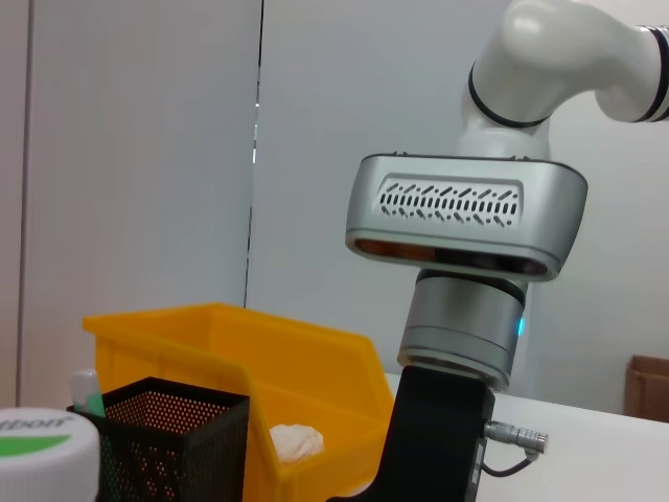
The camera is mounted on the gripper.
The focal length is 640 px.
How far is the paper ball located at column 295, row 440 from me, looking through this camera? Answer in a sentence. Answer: The paper ball located at column 295, row 440 lies at roughly 492 millimetres from the camera.
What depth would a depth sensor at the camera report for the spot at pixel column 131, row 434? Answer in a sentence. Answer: The range from the camera to the spot at pixel column 131, row 434 is 323 millimetres.
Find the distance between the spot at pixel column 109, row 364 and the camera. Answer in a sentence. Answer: From where the picture was taken, the spot at pixel column 109, row 364 is about 500 millimetres away.
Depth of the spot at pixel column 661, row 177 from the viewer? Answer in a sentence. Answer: From the viewpoint of this photo, the spot at pixel column 661, row 177 is 2186 millimetres away.
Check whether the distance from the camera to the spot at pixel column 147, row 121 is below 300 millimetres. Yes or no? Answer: No
